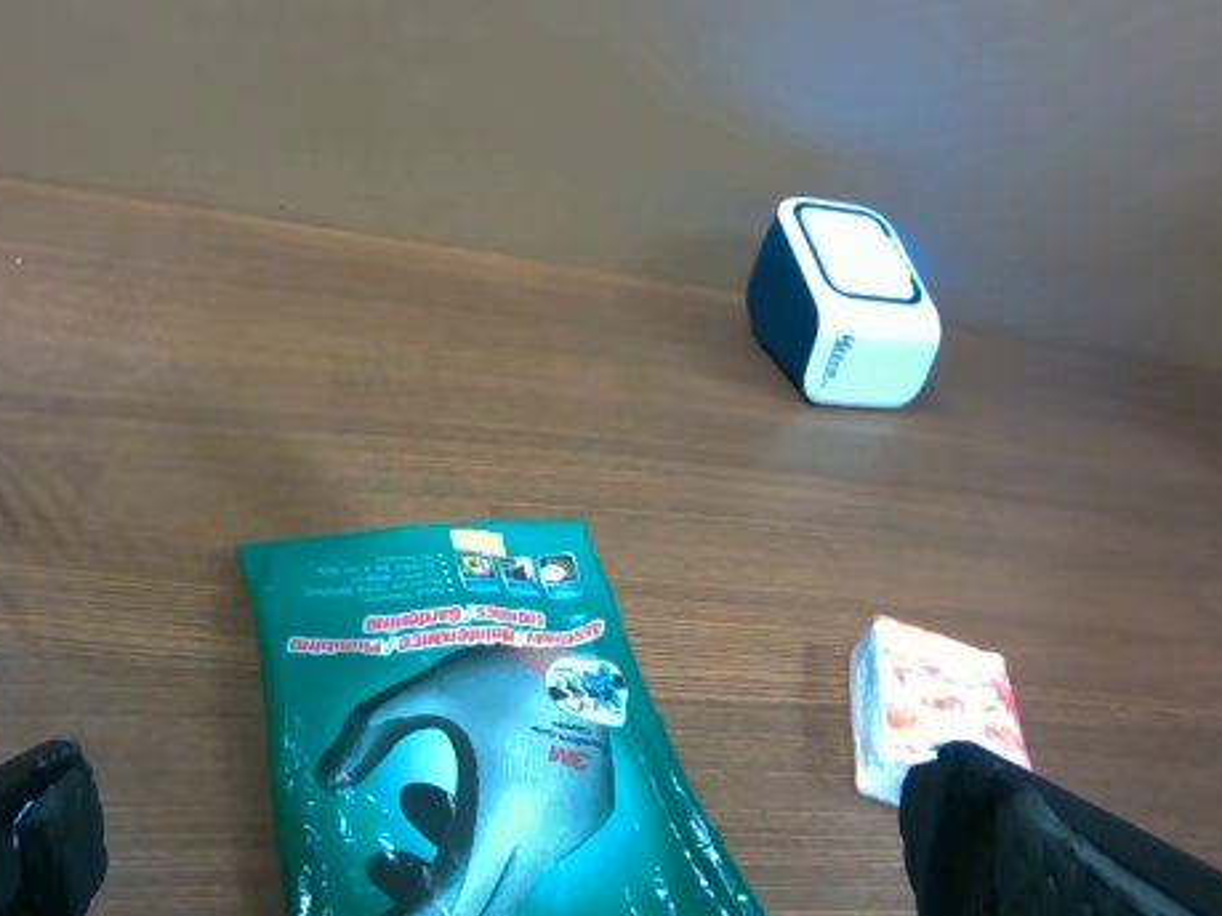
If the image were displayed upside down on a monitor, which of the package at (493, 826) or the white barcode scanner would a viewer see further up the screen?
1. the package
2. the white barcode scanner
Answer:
1
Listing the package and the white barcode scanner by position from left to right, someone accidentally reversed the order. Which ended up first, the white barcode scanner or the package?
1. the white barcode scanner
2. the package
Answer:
1
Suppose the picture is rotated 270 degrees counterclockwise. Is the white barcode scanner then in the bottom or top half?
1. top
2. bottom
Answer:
2
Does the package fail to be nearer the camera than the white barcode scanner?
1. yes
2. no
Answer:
2
